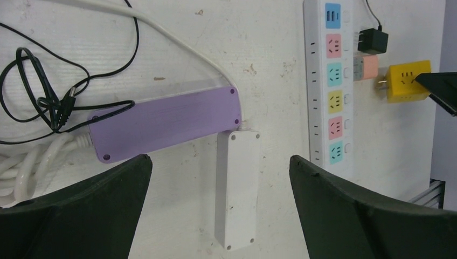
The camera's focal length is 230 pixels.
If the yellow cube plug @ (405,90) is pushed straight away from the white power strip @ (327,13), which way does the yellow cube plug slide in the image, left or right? right
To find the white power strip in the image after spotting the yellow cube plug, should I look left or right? left
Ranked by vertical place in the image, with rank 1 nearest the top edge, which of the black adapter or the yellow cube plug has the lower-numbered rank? the black adapter
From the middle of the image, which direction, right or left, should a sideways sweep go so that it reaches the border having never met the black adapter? left
